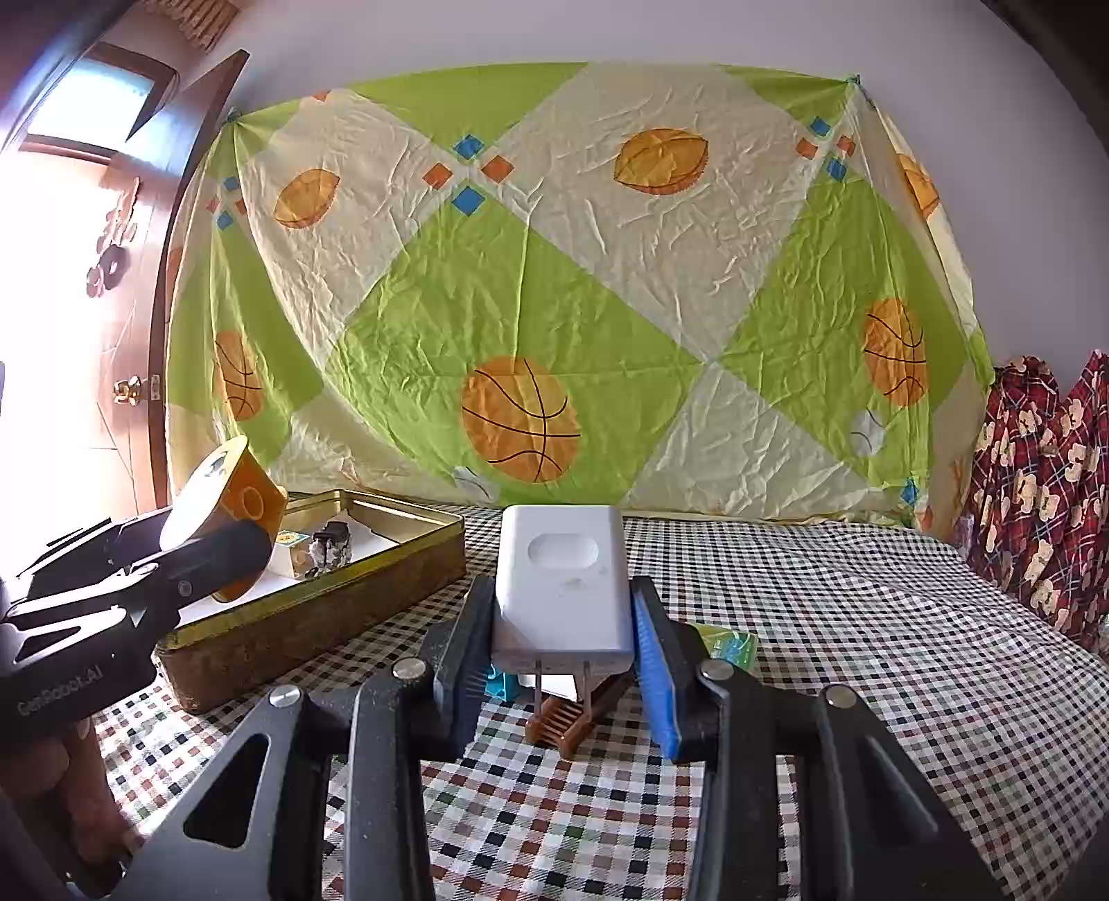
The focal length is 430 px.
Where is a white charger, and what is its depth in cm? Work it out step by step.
Location: (563, 601)
Endpoints: (498, 609), (631, 609)
Apparent size = 631 - 498 = 133 px
Physical size ≈ 3.4 cm
Distance = focal length × physical size / apparent size = 430 × 3.4 / 133 = 11.0 cm
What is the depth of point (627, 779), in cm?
15.5
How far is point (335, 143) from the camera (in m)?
0.48
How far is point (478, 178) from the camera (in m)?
0.48
